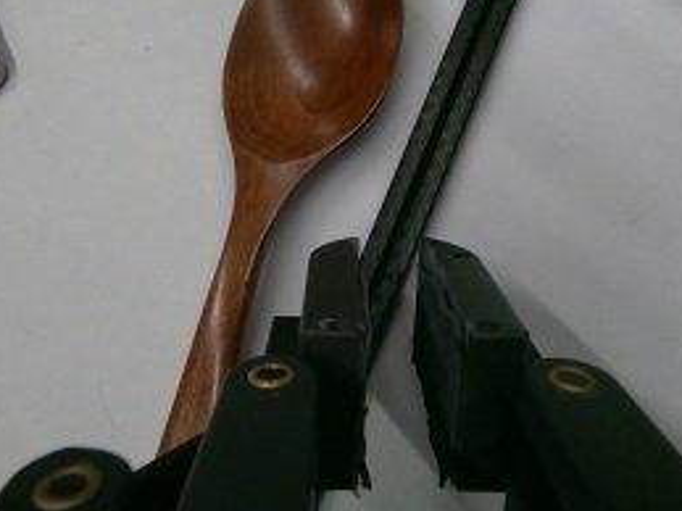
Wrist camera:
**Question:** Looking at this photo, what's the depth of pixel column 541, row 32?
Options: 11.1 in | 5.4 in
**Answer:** 5.4 in

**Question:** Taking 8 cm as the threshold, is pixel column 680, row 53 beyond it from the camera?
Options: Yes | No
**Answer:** Yes

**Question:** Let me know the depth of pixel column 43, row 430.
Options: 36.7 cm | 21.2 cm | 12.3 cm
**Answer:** 12.3 cm

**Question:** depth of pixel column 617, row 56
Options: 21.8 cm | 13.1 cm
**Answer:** 13.1 cm

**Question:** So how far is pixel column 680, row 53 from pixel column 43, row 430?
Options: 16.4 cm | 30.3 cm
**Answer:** 16.4 cm

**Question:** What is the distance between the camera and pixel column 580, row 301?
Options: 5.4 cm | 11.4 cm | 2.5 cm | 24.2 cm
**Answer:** 11.4 cm

